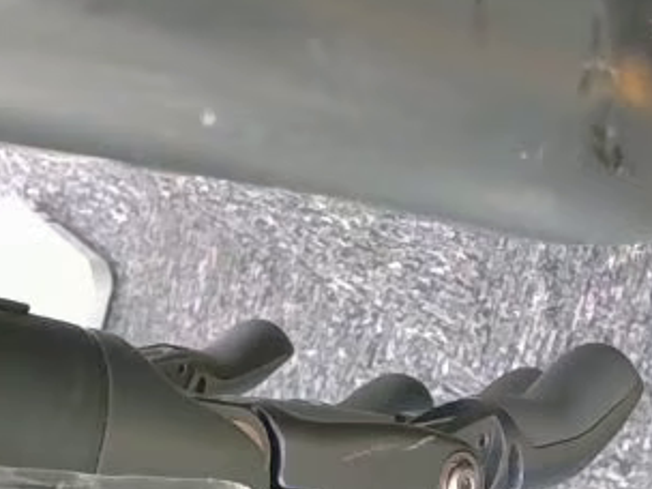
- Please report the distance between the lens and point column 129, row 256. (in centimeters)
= 146.4
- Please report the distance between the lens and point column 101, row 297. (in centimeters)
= 141.9
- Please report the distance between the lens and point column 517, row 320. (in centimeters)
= 90.6
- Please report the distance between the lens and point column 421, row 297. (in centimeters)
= 99.9
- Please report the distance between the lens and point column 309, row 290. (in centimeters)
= 114.0
